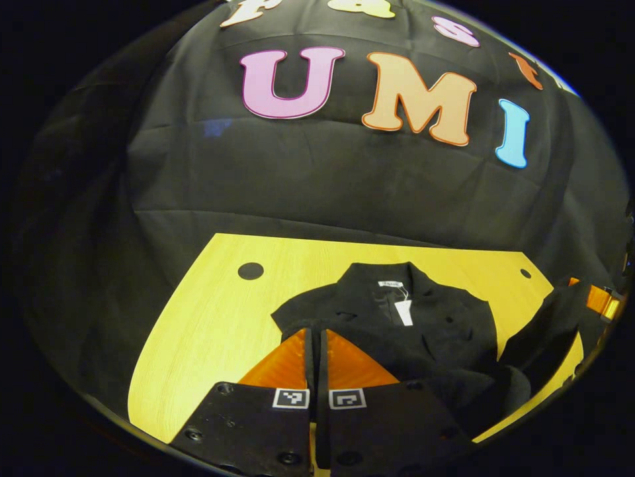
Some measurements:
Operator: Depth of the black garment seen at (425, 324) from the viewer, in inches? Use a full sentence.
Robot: The black garment seen at (425, 324) is at a depth of 10.6 inches.
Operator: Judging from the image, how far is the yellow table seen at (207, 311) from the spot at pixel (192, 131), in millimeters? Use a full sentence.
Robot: The vector from the yellow table seen at (207, 311) to the spot at pixel (192, 131) has a length of 574 millimeters.
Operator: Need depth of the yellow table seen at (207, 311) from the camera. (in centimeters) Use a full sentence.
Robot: Measured from the camera, the yellow table seen at (207, 311) is 28.1 centimeters away.
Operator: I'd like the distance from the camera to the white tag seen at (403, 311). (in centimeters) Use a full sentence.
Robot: The depth of the white tag seen at (403, 311) is 30.2 centimeters.
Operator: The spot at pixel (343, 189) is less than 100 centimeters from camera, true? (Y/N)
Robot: Y.
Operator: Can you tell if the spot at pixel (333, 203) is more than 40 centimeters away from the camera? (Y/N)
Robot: Y.
